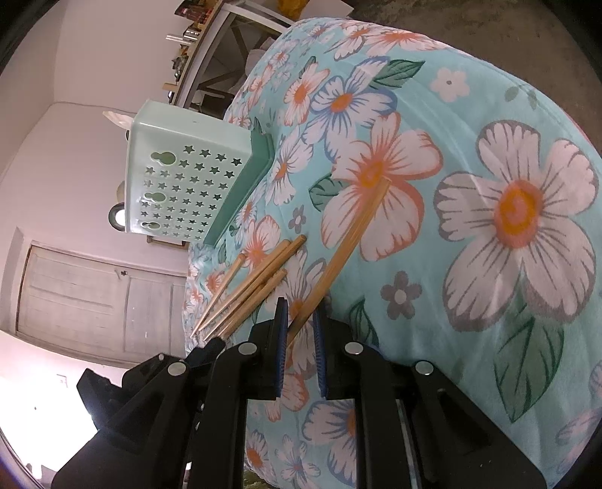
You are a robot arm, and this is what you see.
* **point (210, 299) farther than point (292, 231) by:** 5.6 inches
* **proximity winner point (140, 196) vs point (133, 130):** Point (133, 130)
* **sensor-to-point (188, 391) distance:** 2.4 inches
